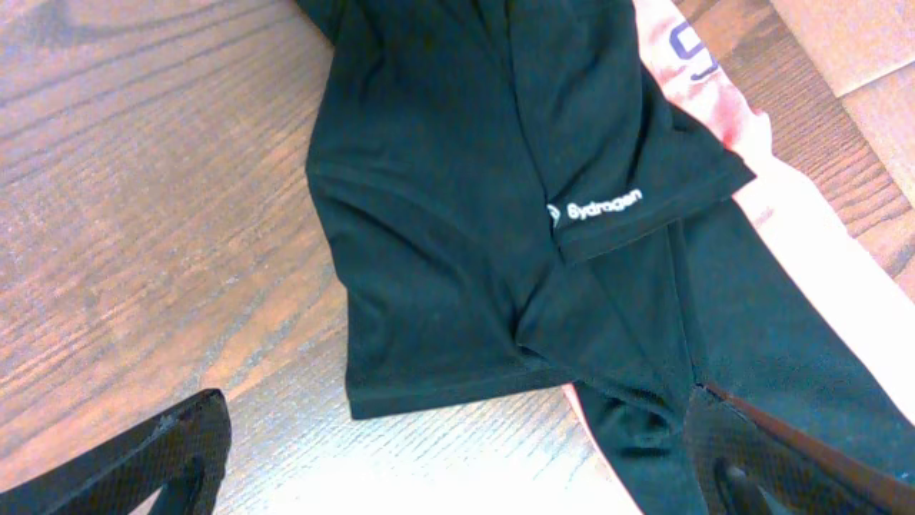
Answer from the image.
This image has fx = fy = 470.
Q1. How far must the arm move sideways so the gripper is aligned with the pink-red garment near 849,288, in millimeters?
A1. Something like 287 millimeters right.

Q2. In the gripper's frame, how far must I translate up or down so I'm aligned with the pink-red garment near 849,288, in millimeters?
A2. Go 89 millimeters down.

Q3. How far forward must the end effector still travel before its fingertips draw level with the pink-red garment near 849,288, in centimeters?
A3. About 22.4 centimeters, forward only.

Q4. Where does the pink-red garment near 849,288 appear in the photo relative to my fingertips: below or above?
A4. In the photo, the pink-red garment near 849,288 is above the fingertips.

